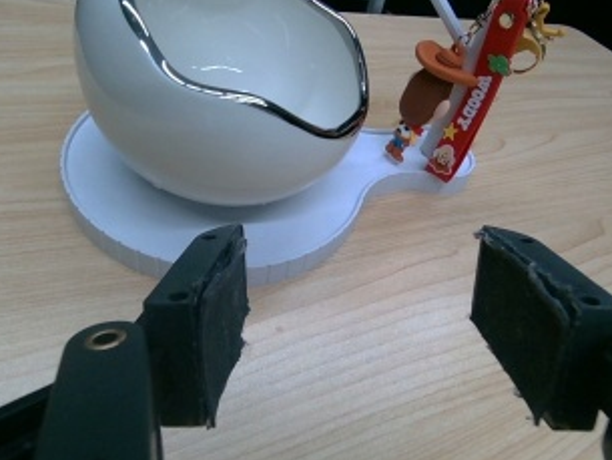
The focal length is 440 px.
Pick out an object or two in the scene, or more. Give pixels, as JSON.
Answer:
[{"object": "thin white post", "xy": [442, 9]}]

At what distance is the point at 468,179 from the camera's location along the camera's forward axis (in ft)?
0.972

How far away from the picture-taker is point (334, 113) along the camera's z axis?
0.243 meters

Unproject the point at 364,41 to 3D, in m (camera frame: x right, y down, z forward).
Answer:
(0.059, -0.190, 0.438)

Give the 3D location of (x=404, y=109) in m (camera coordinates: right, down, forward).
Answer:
(0.059, -0.072, 0.258)

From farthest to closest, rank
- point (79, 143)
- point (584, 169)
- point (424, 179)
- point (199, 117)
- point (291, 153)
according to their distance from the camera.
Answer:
point (584, 169), point (424, 179), point (79, 143), point (291, 153), point (199, 117)

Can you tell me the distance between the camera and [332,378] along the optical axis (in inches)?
7.49

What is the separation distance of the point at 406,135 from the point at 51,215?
20.2cm

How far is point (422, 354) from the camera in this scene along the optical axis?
0.207 metres

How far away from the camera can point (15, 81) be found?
0.287m

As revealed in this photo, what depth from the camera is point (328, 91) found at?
0.251 m

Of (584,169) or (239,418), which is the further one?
(584,169)

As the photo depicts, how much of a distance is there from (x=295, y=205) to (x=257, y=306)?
0.062 m

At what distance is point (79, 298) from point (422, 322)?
0.162 m

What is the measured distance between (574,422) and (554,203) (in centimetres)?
27.9

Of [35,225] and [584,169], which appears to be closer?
[35,225]

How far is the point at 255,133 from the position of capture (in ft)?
0.549

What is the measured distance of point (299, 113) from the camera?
0.268m
